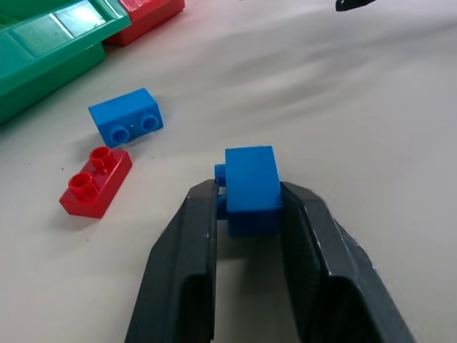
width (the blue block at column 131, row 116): 0.032 metres.
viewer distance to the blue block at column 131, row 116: 0.143 metres.
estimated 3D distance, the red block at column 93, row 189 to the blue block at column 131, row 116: 0.046 metres.
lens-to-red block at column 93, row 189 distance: 0.115 metres.
